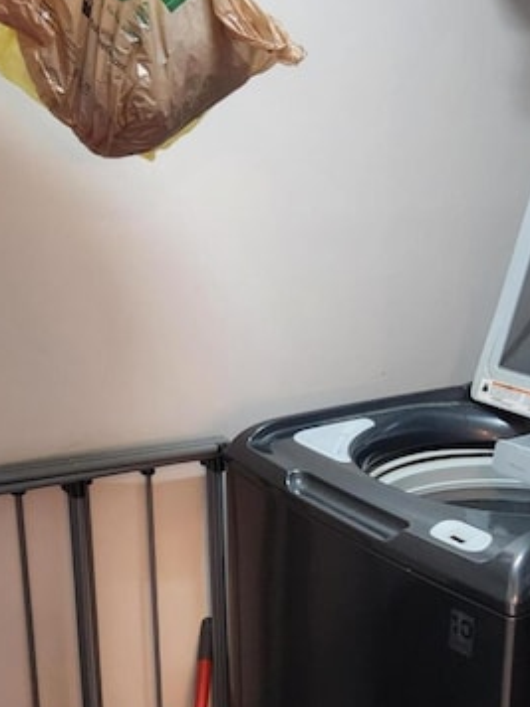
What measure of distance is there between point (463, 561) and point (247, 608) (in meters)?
0.55

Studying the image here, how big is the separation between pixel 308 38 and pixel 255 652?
0.93 metres

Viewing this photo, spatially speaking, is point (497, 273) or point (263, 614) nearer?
point (263, 614)

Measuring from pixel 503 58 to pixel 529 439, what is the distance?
0.67m

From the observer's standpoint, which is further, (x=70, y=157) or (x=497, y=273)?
(x=497, y=273)

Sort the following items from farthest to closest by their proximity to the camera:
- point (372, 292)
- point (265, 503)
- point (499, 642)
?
point (372, 292) > point (265, 503) > point (499, 642)

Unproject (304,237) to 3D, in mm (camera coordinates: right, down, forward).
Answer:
(64, -179, 1782)

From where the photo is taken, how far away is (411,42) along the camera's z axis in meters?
1.81

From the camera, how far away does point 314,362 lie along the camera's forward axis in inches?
72.1

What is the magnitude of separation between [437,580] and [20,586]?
734 millimetres

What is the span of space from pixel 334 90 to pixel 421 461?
584mm

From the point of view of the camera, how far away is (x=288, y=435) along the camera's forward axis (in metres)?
1.64

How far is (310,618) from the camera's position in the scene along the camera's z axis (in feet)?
4.79

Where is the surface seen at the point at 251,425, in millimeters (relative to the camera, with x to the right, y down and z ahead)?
(-22, 119, 1782)

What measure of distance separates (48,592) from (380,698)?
0.60 meters

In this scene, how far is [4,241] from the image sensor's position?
5.12ft

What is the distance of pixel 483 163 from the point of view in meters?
1.92

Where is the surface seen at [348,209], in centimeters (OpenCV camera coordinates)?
(13, -23, 181)

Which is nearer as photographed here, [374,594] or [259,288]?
[374,594]

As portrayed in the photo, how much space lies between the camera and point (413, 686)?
49.4 inches

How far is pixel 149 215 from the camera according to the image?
1650 mm

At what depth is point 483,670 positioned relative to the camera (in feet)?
3.75

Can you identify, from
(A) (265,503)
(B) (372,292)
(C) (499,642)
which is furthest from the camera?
(B) (372,292)
